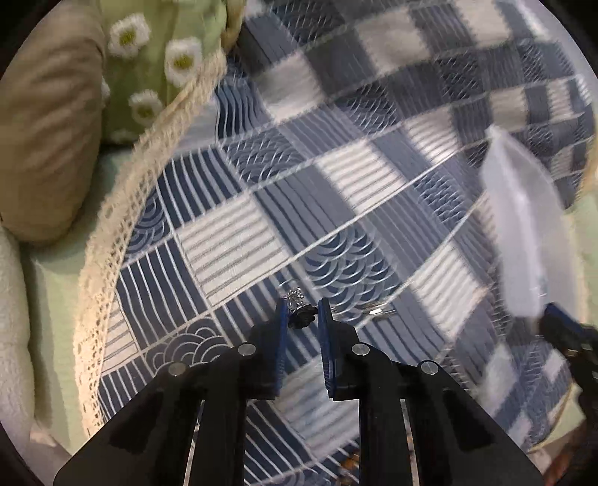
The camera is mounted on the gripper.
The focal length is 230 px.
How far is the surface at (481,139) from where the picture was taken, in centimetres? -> It's roughly 23.2 centimetres from the lens.
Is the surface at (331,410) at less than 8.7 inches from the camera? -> yes
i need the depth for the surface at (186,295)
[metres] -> Around 0.160 metres.
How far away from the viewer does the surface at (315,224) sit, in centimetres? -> 19.4 centimetres, roughly.
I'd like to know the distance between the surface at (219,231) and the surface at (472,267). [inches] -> Somewhere around 10.0 inches.
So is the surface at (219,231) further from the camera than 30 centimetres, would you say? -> no
